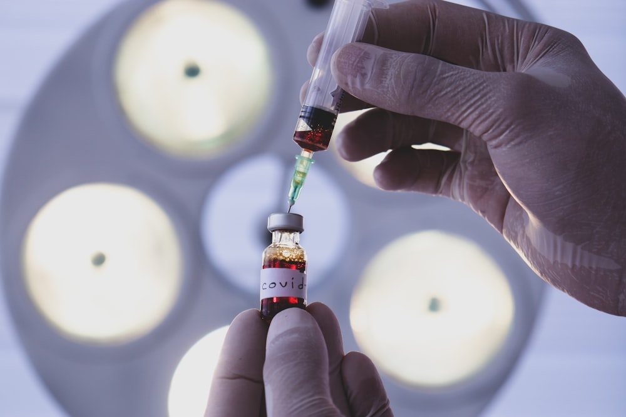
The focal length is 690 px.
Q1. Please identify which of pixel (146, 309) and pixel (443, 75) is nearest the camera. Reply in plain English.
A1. Pixel (443, 75), it seems.

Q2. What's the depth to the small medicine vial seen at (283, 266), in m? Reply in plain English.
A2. It's 0.233 metres away.

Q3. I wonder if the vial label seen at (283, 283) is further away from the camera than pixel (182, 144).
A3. No

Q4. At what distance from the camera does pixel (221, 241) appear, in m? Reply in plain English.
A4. I'd estimate 0.291 metres.

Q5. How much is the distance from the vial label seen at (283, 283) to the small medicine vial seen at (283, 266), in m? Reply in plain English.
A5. Best guess: 0.006 metres.

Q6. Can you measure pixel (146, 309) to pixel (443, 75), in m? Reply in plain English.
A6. Approximately 0.147 metres.

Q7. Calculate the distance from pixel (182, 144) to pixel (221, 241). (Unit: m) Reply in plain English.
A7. ~0.044 metres

